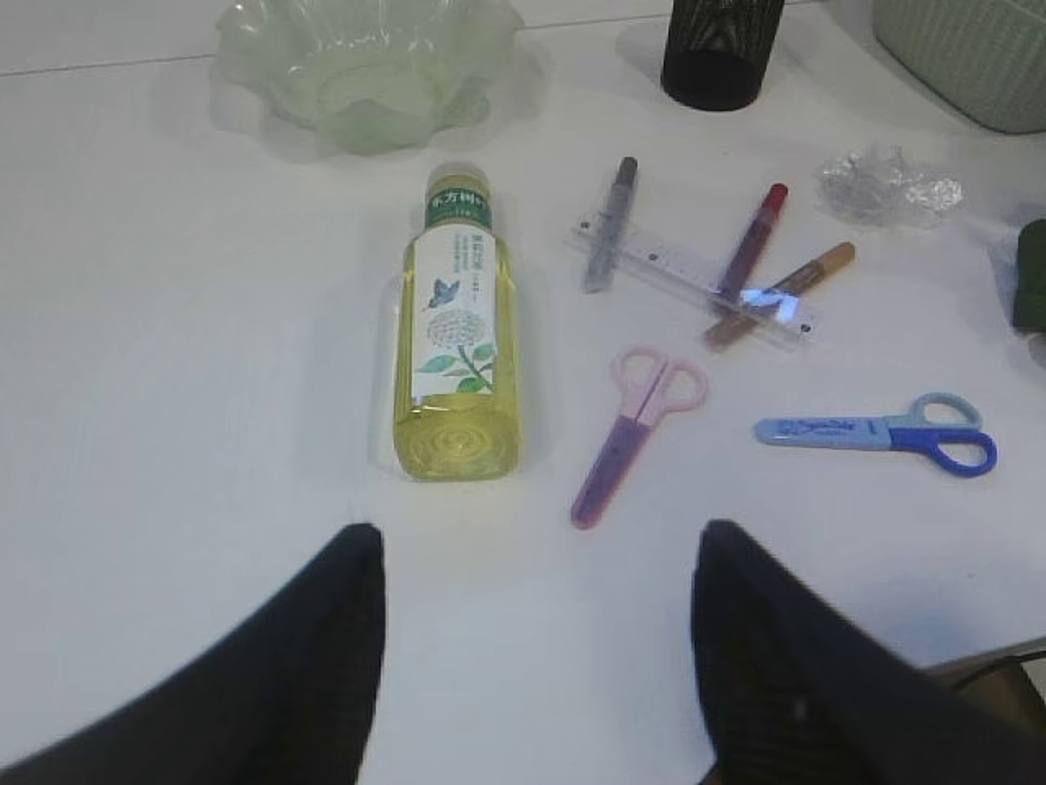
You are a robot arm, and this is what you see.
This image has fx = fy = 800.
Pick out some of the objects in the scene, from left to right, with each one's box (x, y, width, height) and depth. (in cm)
1. green glass bowl: [217, 0, 306, 154], 62.8 cm
2. yellow tea bottle: [394, 165, 127, 316], 36.6 cm
3. pink scissors: [570, 345, 138, 185], 44.1 cm
4. clear plastic ruler: [572, 213, 247, 127], 50.8 cm
5. gray marker: [583, 157, 54, 136], 50.1 cm
6. black mesh pen holder: [662, 0, 122, 111], 60.0 cm
7. brown marker: [703, 242, 153, 110], 47.2 cm
8. dark red marker: [717, 183, 71, 120], 51.0 cm
9. blue scissors: [755, 392, 242, 86], 42.8 cm
10. crumpled clear plastic: [816, 147, 148, 80], 56.2 cm
11. green plastic basket: [873, 0, 173, 132], 58.6 cm
12. dark green object: [1012, 219, 34, 113], 48.6 cm

